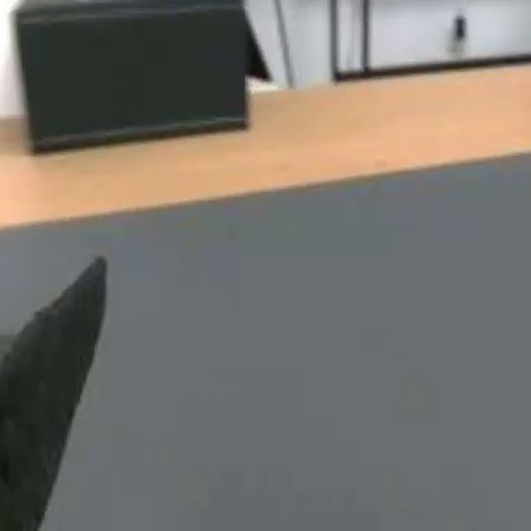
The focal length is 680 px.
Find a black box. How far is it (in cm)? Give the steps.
Location: (152, 66)
Endpoints: (21, 72), (244, 46)
Size in pixels = √((244 - 21)² + (72 - 46)²) = 225 px
True size ≈ 19.6 cm
Depth = focal length · true size / size in pixels = 680 · 19.6 / 225 = 59.2 cm
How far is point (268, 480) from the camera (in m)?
0.29
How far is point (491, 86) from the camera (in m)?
0.77
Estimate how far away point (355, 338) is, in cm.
37.7
